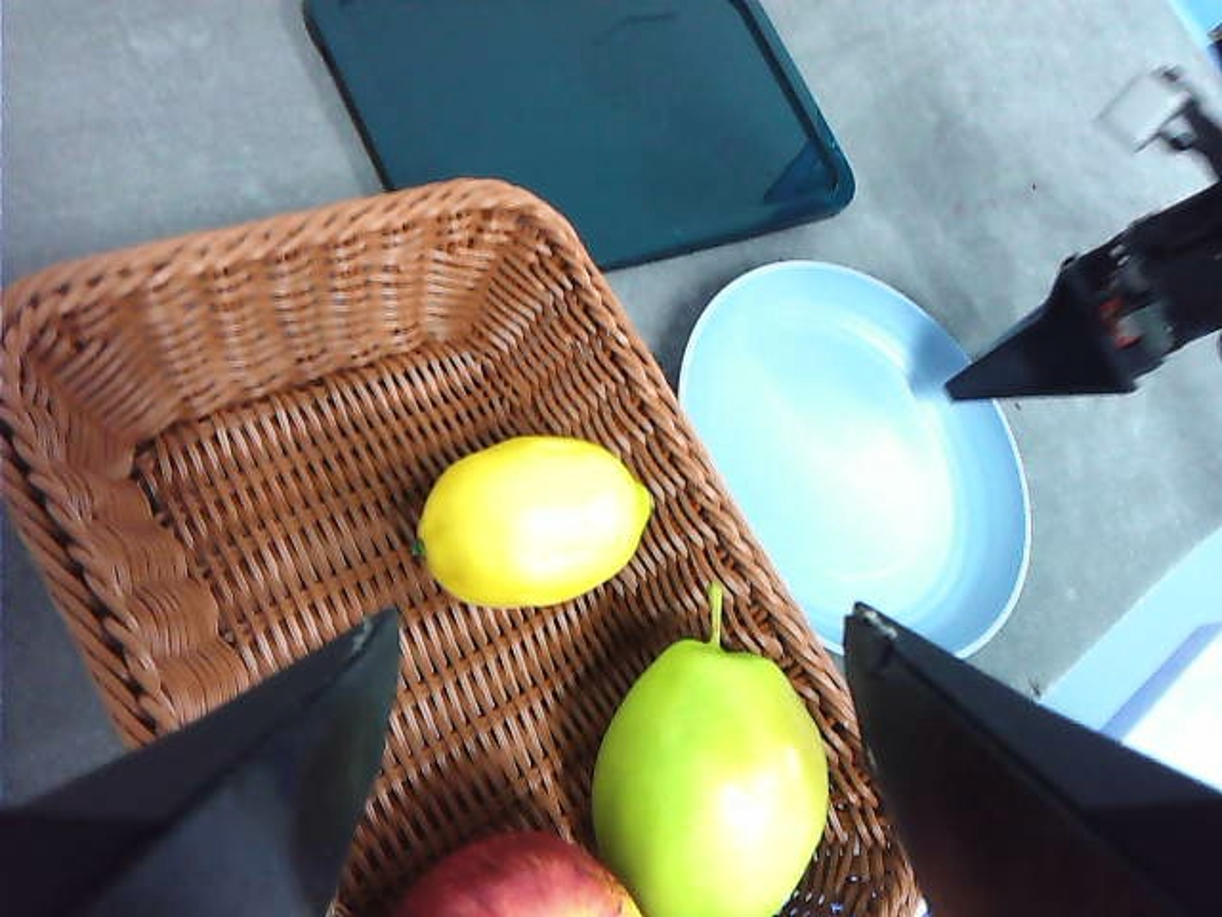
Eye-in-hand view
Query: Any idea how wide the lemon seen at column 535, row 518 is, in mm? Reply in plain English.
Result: For the lemon seen at column 535, row 518, the width is 77mm.
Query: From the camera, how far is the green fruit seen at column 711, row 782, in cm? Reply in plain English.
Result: Looking through the camera, the green fruit seen at column 711, row 782 is about 26.1cm away.
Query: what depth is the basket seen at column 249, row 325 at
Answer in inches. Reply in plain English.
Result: The basket seen at column 249, row 325 lies at roughly 11.3in from the camera.
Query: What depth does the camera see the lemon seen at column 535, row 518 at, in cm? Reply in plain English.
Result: The lemon seen at column 535, row 518 is at a depth of 27.4cm.
